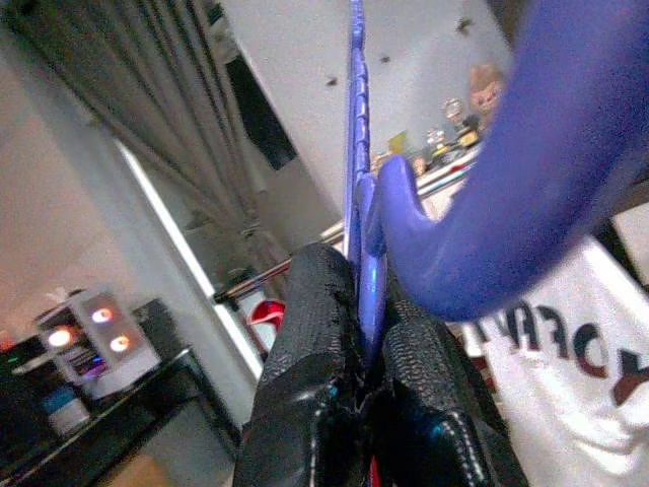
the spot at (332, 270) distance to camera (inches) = 3
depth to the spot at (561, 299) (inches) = 23
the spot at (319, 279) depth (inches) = 3
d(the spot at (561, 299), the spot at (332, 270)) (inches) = 25
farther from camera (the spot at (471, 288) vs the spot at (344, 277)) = spot at (344, 277)
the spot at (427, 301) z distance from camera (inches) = 2
